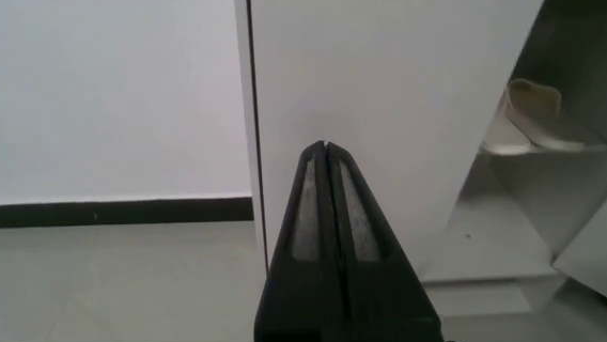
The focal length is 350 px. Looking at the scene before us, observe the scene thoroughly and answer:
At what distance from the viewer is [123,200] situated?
2.703 feet

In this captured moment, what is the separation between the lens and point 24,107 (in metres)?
0.671

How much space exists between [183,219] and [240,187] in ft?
0.560

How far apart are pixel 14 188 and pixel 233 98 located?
1.868 ft

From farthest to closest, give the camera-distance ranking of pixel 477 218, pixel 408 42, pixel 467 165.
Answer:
pixel 477 218
pixel 467 165
pixel 408 42

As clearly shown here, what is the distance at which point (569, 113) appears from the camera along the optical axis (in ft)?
1.862

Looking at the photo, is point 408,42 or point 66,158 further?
point 66,158

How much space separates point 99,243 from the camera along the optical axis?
81.7 centimetres

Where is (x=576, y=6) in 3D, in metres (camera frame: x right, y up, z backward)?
(0.476, 0.287, -0.616)

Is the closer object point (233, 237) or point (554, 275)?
point (554, 275)

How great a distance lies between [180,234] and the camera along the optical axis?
837 millimetres

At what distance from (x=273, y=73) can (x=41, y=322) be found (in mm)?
730

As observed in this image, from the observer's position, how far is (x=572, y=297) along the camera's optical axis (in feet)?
2.565

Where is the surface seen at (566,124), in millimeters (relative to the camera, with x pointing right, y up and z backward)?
(406, 72, -544)

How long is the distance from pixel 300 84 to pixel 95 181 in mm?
656

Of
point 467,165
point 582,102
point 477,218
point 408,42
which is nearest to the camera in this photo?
point 408,42

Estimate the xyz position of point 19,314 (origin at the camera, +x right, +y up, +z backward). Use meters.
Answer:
(-0.580, -0.293, -0.700)

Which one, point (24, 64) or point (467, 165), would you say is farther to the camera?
point (24, 64)

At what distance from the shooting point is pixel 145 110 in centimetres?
68.9

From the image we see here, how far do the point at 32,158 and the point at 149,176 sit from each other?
0.796ft

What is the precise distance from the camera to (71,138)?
2.358 ft

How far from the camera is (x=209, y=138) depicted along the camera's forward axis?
2.422 ft

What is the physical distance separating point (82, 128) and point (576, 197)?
3.109 ft
